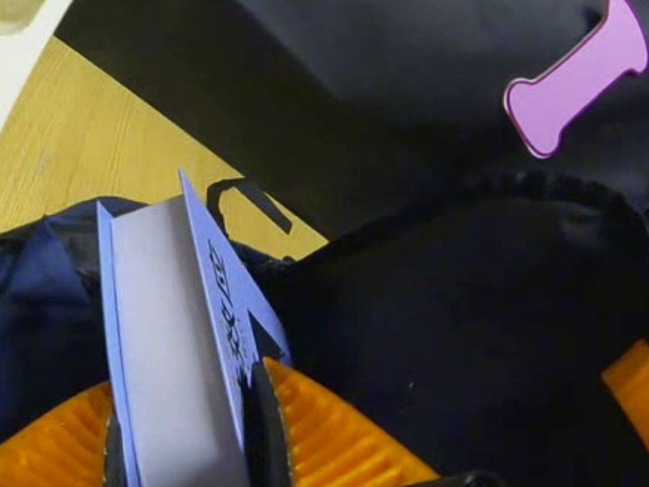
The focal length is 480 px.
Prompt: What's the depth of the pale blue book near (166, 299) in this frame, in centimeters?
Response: 13.2 cm

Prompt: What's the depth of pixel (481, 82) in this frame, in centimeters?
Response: 56.5 cm

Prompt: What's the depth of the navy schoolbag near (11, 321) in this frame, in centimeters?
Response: 19.6 cm

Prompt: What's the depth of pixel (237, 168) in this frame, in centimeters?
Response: 63.1 cm

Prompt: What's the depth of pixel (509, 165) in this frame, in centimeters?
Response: 67.7 cm

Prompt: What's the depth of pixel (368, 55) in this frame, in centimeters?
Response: 51.4 cm

